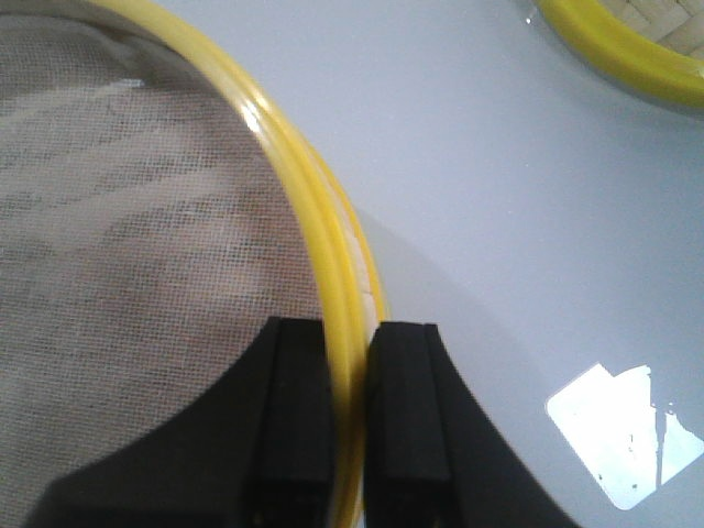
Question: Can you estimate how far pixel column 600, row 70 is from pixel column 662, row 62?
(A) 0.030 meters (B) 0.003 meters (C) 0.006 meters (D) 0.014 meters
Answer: (A) 0.030 meters

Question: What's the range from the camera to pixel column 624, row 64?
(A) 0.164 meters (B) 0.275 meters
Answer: (B) 0.275 meters

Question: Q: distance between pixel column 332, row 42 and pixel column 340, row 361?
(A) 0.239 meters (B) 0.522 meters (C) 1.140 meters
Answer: (A) 0.239 meters

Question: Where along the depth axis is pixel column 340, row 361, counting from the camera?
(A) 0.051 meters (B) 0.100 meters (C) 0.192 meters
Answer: (B) 0.100 meters

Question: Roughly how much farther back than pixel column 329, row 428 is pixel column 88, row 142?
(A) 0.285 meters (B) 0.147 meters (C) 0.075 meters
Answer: (C) 0.075 meters

